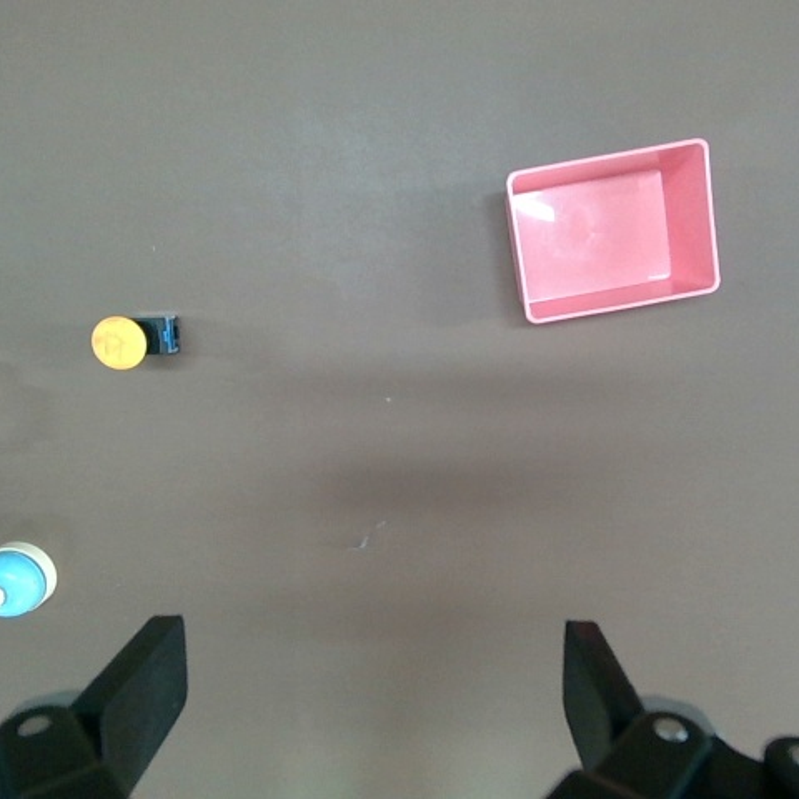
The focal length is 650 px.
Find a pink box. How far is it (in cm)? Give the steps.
Location: (621, 300)
Opposite edges: (602, 157), (629, 307)
Span in pixels = √((629 − 602)² + (307 − 157)²) = 152 px
Real span ≈ 11.4 cm
Depth = focal length × real span ÷ span in pixels = 650 × 11.4 ÷ 152 = 48.8 cm
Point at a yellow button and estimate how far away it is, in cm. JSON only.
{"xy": [120, 340], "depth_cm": 46.6}
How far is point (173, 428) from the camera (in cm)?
55.9
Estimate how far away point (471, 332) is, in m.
0.545
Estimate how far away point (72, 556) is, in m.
0.581
